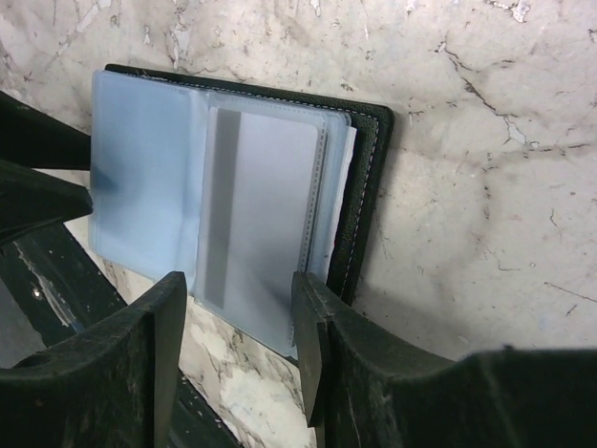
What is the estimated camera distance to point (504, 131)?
119 mm

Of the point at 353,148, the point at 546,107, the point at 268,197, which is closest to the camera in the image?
the point at 546,107

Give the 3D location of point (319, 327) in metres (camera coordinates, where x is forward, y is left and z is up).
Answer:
(0.098, -0.005, -0.024)

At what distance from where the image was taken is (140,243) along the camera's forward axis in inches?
7.93

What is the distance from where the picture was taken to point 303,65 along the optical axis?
0.15 m

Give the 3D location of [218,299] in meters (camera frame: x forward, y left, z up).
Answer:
(0.182, 0.036, -0.034)

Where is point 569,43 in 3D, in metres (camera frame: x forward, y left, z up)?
(0.108, -0.066, 0.044)

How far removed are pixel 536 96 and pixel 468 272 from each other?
5.2 centimetres

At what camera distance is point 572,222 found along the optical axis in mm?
114

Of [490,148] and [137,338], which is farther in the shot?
[490,148]

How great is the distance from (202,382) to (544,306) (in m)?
0.17

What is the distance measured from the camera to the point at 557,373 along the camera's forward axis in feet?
0.11

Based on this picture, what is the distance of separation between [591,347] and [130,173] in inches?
7.29

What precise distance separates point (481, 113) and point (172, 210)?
0.427ft

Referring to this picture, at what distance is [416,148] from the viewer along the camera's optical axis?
0.13 meters

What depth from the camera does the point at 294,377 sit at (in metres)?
0.18

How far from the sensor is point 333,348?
0.09 m

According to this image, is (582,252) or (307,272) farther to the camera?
(307,272)

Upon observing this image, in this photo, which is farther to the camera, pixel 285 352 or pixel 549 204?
pixel 285 352

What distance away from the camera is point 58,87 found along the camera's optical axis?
253 mm

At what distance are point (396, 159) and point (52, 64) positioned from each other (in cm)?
23.7

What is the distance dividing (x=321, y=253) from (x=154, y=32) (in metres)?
0.14

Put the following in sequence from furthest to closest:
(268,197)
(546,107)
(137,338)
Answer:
1. (268,197)
2. (546,107)
3. (137,338)
